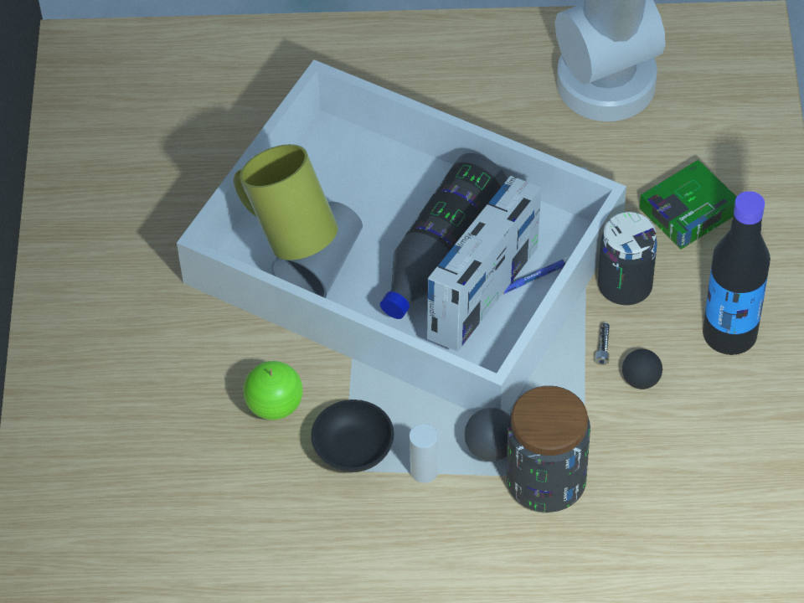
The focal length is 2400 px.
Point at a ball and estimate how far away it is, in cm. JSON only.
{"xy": [487, 434], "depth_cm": 250.3}
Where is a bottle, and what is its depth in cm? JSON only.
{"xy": [738, 280], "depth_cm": 250.7}
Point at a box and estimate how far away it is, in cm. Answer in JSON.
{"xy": [483, 263], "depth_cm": 255.6}
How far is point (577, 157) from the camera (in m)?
2.783
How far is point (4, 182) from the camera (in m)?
2.648
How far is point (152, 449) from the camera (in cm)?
256.4
